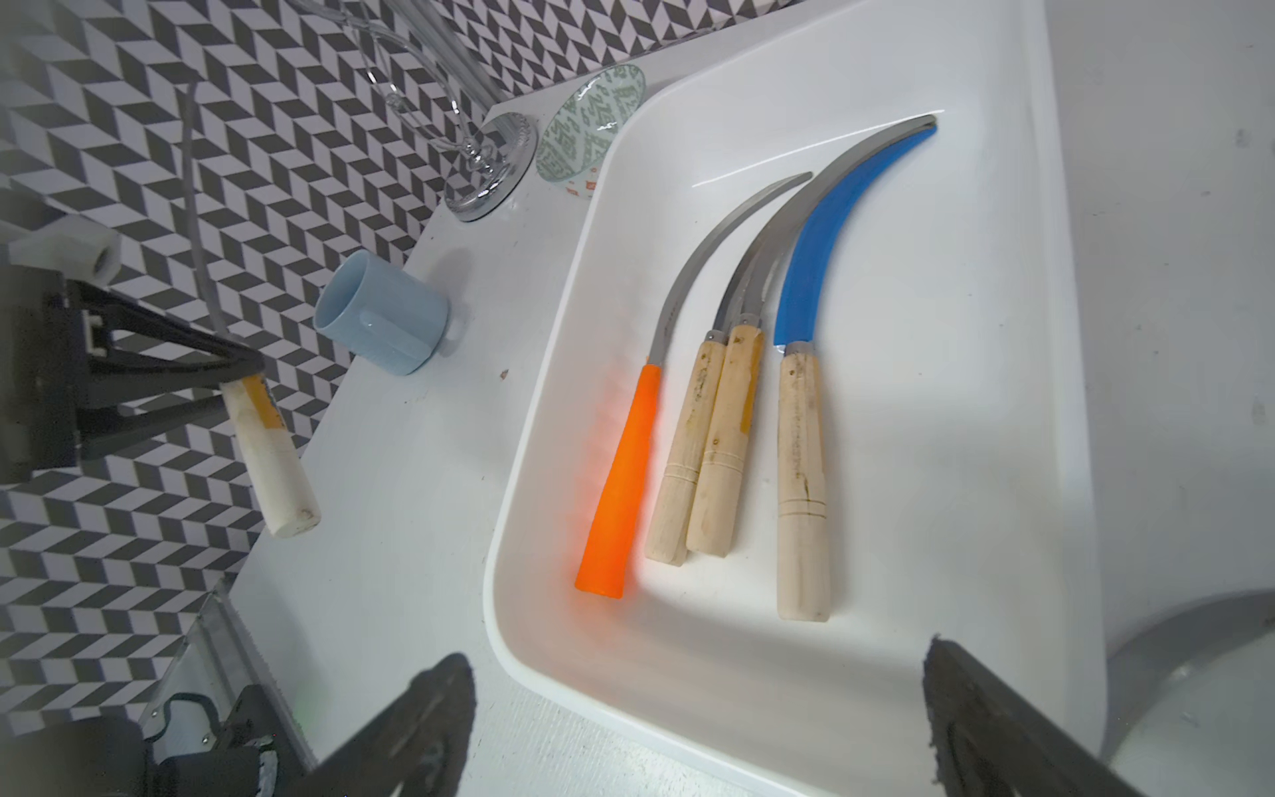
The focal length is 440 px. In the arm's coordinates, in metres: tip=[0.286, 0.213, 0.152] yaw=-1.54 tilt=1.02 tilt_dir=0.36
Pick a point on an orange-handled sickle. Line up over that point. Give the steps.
Orange-handled sickle: pixel (608, 546)
Spot straight below the gripper: (806, 667)
Offset right in the image ≈ -0.103 m
Offset up in the image ≈ 0.057 m
Image right, in the arm's axes = (cos(yaw), sin(yaw)) = (cos(-1.54), sin(-1.54)) = (0.031, -1.000)
Image up, in the arm's axes = (-sin(yaw), cos(yaw)) = (1.000, 0.031)
Move = offset right × image right + offset up × image up = -0.103 × (0.031, -1.000) + 0.057 × (1.000, 0.031) = (0.054, 0.105) m
Goal = tip + move = (0.286, 0.213) + (0.054, 0.105) = (0.340, 0.318) m
Distance to move = √(0.054² + 0.105²) = 0.118 m
Lined up to begin with (within 0.02 m)? 0.118 ≥ 0.02, so no
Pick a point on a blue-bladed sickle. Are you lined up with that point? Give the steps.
Blue-bladed sickle: pixel (803, 582)
Spot straight below the gripper: (806, 667)
Offset right in the image ≈ 0.007 m
Offset up in the image ≈ 0.032 m
Image right, in the arm's axes = (cos(yaw), sin(yaw)) = (cos(-1.54), sin(-1.54)) = (0.031, -1.000)
Image up, in the arm's axes = (-sin(yaw), cos(yaw)) = (1.000, 0.031)
Move = offset right × image right + offset up × image up = 0.007 × (0.031, -1.000) + 0.032 × (1.000, 0.031) = (0.032, -0.006) m
Goal = tip + move = (0.286, 0.213) + (0.032, -0.006) = (0.318, 0.207) m
Distance to move = √(0.032² + (-0.006)²) = 0.033 m
Lined up (within 0.02 m)? 0.033 ≥ 0.02, so no
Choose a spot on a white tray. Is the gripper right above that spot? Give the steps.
White tray: pixel (790, 707)
Spot straight below the gripper: (806, 667)
Offset right in the image ≈ -0.006 m
Offset up in the image ≈ -0.014 m
Image right, in the arm's axes = (cos(yaw), sin(yaw)) = (cos(-1.54), sin(-1.54)) = (0.031, -1.000)
Image up, in the arm's axes = (-sin(yaw), cos(yaw)) = (1.000, 0.031)
Move = offset right × image right + offset up × image up = -0.006 × (0.031, -1.000) + (-0.014) × (1.000, 0.031) = (-0.014, 0.006) m
Goal = tip + move = (0.286, 0.213) + (-0.014, 0.006) = (0.272, 0.219) m
Distance to move = √((-0.014)² + 0.006²) = 0.015 m
Lined up (within 0.02 m)? 0.015 < 0.02, so yes
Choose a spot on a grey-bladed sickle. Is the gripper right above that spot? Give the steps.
Grey-bladed sickle: pixel (767, 194)
Spot straight below the gripper: (806, 667)
Offset right in the image ≈ 0.012 m (measured in the arm's xy plane; from this camera angle, the point appears left of the landing spot)
Offset up in the image ≈ 0.278 m
Image right, in the arm's axes = (cos(yaw), sin(yaw)) = (cos(-1.54), sin(-1.54)) = (0.031, -1.000)
Image up, in the arm's axes = (-sin(yaw), cos(yaw)) = (1.000, 0.031)
Move = offset right × image right + offset up × image up = 0.012 × (0.031, -1.000) + 0.278 × (1.000, 0.031) = (0.278, -0.003) m
Goal = tip + move = (0.286, 0.213) + (0.278, -0.003) = (0.564, 0.210) m
Distance to move = √(0.278² + (-0.003)²) = 0.278 m
Lined up (within 0.02 m)? 0.278 ≥ 0.02, so no
